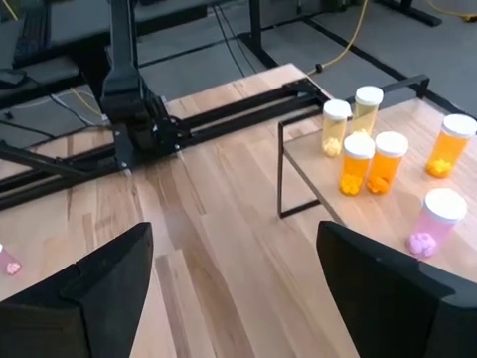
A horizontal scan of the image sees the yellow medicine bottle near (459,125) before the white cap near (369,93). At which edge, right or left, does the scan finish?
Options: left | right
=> left
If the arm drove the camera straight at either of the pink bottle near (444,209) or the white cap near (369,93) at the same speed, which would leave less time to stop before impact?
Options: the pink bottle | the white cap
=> the pink bottle
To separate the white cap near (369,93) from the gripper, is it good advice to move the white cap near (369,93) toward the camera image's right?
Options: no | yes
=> yes
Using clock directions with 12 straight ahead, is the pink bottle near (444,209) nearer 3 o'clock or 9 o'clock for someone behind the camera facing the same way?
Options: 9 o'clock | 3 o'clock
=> 3 o'clock
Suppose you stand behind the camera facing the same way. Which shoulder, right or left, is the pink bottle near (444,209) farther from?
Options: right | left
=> left
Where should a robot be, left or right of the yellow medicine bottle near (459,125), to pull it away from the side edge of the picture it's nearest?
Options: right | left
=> left
